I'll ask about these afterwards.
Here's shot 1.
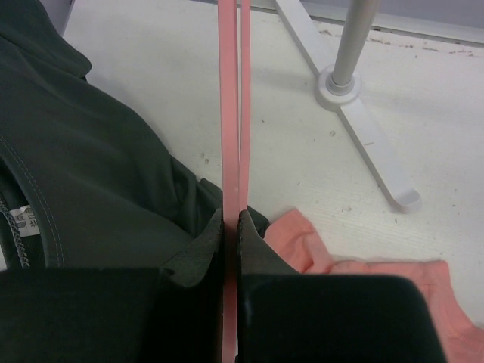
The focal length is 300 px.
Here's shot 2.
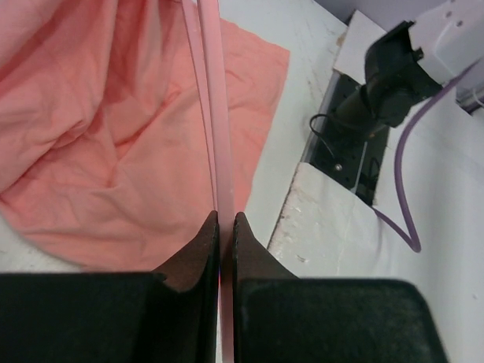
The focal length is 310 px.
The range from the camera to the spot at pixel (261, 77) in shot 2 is 0.434 meters.
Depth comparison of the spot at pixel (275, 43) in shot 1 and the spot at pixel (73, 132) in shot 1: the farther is the spot at pixel (275, 43) in shot 1.
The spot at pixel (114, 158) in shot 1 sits 0.340 meters from the camera.
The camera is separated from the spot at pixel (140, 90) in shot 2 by 0.325 meters.
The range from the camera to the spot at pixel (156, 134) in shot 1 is 0.447 meters.
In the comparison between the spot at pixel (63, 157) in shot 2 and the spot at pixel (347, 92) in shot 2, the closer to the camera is the spot at pixel (63, 157) in shot 2.
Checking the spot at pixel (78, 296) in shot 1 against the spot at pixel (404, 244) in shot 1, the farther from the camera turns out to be the spot at pixel (404, 244) in shot 1.
